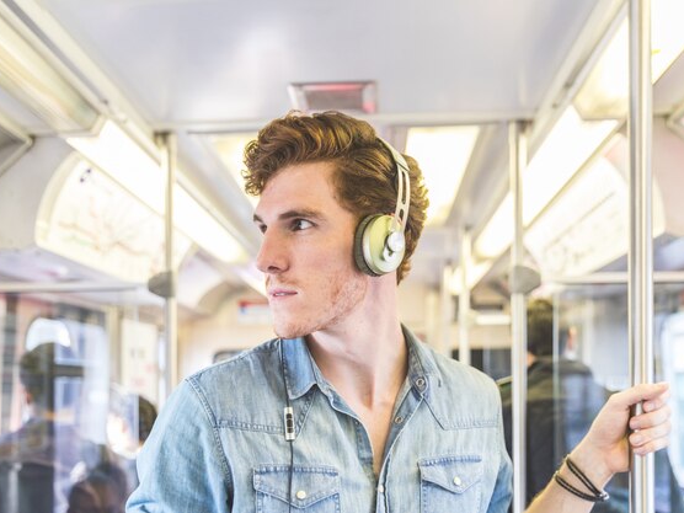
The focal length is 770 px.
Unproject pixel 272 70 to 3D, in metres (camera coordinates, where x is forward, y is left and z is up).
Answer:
(2.63, 0.24, 0.63)

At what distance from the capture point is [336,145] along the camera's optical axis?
5.96 ft

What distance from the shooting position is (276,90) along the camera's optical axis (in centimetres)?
281

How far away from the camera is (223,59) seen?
2522 mm

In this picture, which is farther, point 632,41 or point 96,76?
point 96,76

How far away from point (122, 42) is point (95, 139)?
0.62m

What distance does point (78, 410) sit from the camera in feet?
13.3

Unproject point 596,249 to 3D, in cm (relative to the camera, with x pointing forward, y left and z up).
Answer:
(467, -153, 4)

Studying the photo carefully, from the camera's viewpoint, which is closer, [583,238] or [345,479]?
[345,479]

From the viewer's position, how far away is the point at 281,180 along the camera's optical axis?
1.80 metres

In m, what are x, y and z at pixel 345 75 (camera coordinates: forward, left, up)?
(2.68, -0.01, 0.63)

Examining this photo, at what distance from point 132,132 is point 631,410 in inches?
80.3

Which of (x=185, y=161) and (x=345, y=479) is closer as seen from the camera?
(x=345, y=479)

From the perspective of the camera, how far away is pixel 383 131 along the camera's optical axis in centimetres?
346

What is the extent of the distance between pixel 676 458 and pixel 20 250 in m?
3.37

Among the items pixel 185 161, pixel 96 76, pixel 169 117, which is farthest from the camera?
pixel 185 161

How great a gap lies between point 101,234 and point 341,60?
116 inches

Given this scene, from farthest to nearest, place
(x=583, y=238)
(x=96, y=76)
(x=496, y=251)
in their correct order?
1. (x=496, y=251)
2. (x=583, y=238)
3. (x=96, y=76)

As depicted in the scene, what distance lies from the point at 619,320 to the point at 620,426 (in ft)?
9.20

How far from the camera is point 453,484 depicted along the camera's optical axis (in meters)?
1.79

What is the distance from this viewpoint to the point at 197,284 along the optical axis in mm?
8759

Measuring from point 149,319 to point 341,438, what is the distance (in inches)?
180

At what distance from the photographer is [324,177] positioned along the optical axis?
1.79 m
